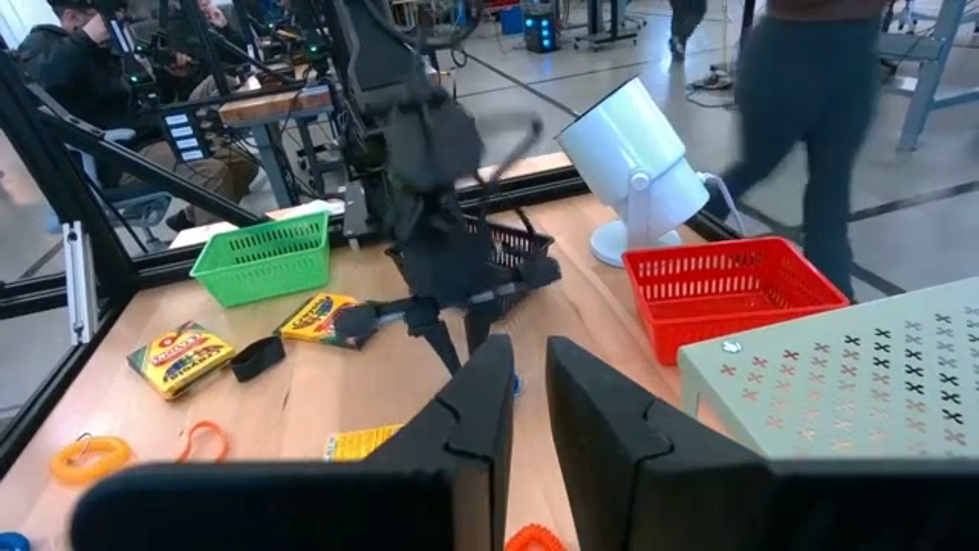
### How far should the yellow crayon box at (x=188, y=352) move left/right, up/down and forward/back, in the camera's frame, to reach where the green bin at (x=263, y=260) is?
48 millimeters right / 95 millimeters up / 64 millimeters forward.

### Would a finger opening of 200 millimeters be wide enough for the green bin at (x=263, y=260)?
Yep.

